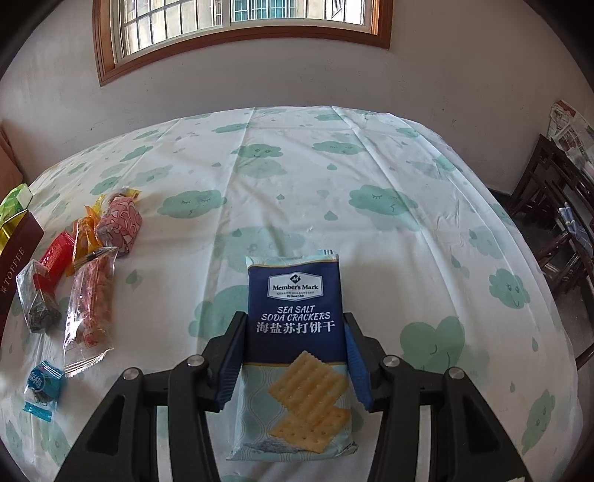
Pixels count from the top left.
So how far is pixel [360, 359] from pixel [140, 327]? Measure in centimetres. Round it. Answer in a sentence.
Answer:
The actual distance between pixel [360, 359] and pixel [140, 327] is close to 13 cm.
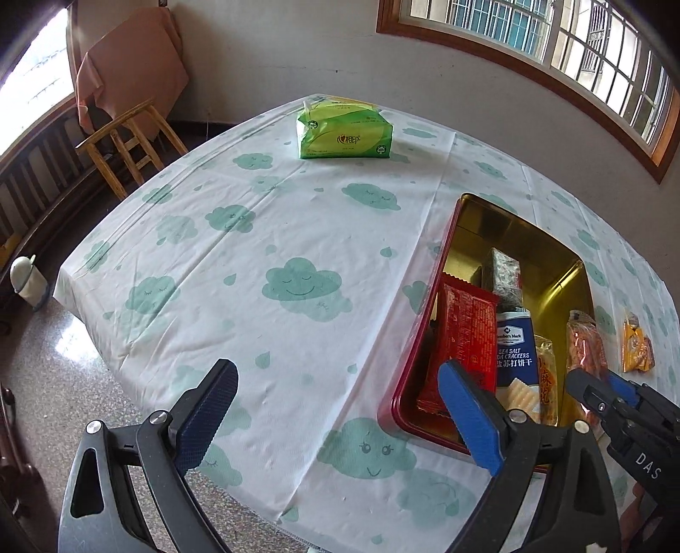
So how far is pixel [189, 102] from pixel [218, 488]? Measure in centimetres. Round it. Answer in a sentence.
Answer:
The actual distance between pixel [189, 102] and pixel [218, 488] is close to 244 cm.
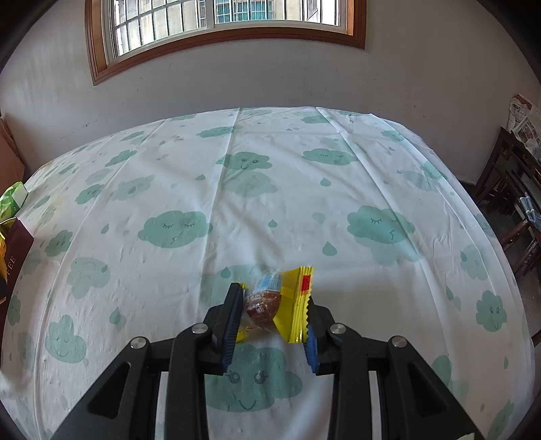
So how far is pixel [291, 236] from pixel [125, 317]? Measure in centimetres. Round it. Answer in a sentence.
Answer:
The actual distance between pixel [291, 236] and pixel [125, 317] is close to 14 cm.
